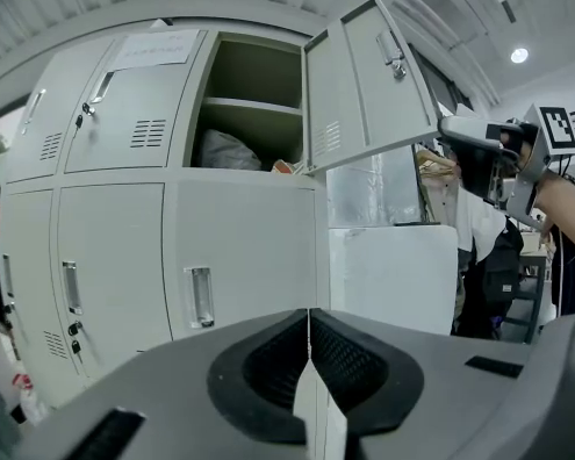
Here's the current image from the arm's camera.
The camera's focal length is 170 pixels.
**What's the range from the camera to the spot at pixel (448, 193)? A rough figure will do.**
It's about 87 cm away.

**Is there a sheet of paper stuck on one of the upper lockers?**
Yes, there is.

**Between the spot at pixel (393, 287) and the open door at (360, 88), what's closest to the camera?**
I'd say the open door at (360, 88).

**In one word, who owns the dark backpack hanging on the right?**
Unknown

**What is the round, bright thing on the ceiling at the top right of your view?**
A ceiling light.

